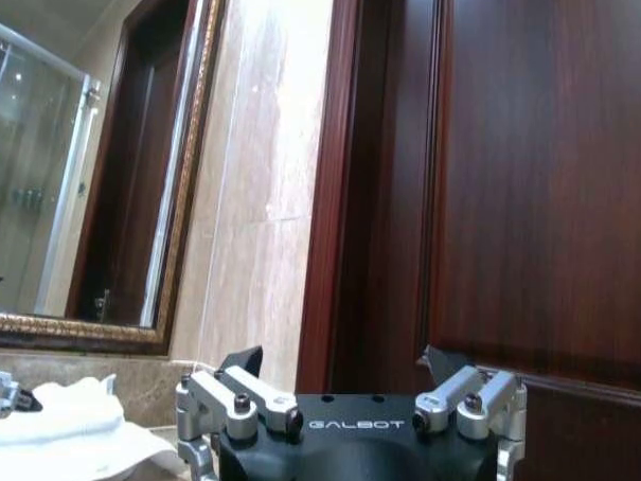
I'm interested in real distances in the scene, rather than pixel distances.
point (619, 431) to point (524, 155) dist = 32.2 cm.
range to point (524, 155) = 56.4 cm.
point (386, 303) to point (67, 135) straight line = 212.0 cm.
point (20, 20) depth estimate = 189.4 cm.
